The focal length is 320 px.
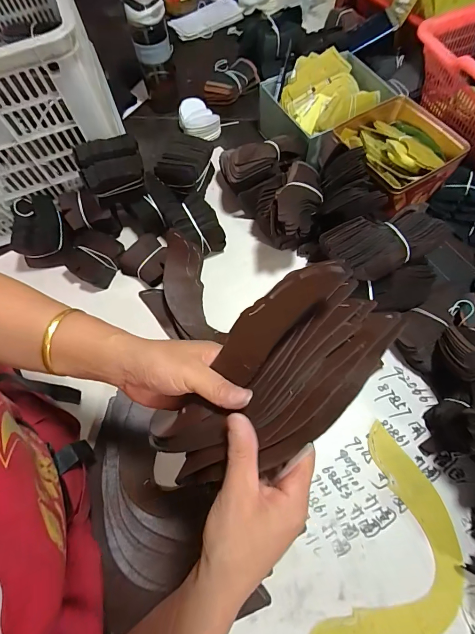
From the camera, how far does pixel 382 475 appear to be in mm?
486

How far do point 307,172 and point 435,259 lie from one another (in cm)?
32.9

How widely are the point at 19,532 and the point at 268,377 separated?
7.38 inches

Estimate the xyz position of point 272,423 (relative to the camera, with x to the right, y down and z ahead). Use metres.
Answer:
(0.027, 0.084, 0.252)

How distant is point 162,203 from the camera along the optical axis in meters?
0.599

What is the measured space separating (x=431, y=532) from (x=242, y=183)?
63.1 cm

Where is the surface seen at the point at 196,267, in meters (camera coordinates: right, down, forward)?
(-0.076, -0.092, 0.599)

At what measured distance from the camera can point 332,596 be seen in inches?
16.95

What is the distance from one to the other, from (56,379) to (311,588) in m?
0.475

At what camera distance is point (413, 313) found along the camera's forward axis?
547 millimetres

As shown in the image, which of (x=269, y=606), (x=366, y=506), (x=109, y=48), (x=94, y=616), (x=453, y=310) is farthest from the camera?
(x=109, y=48)

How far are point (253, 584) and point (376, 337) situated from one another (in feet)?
0.681

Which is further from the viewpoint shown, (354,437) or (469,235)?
(469,235)

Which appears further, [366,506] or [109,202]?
[109,202]

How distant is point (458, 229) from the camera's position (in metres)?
0.656

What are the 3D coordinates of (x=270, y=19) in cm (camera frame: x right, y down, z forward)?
(8.5, -76.0, 82.3)

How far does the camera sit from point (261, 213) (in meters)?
0.593

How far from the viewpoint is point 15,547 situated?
189 mm

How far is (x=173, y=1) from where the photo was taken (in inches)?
37.59

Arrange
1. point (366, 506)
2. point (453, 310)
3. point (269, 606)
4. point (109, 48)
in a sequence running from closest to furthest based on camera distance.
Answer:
point (269, 606) < point (366, 506) < point (453, 310) < point (109, 48)

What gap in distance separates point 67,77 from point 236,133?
0.426 meters

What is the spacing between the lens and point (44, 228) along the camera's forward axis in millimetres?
599

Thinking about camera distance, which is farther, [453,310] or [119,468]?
[453,310]
